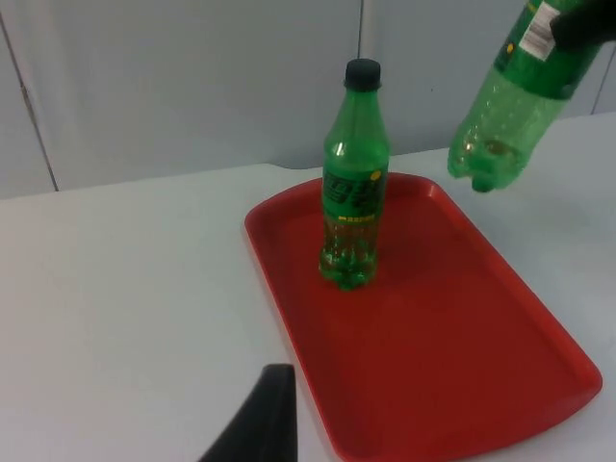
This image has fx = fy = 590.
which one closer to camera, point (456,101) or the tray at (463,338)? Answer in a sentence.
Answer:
Of point (456,101) and the tray at (463,338), nearest the camera position is the tray at (463,338).
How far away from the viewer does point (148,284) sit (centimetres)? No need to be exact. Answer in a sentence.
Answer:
The distance from the camera to point (148,284) is 63 centimetres.
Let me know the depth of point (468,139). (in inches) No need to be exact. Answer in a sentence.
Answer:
Point (468,139) lies at roughly 20 inches from the camera.
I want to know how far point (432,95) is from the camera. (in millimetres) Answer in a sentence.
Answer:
Seen from the camera, point (432,95) lies at a depth of 817 millimetres.
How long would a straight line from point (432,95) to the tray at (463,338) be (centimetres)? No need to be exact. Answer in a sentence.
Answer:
Going straight from point (432,95) to the tray at (463,338) covers 38 centimetres.
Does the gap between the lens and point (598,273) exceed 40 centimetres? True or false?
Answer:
True
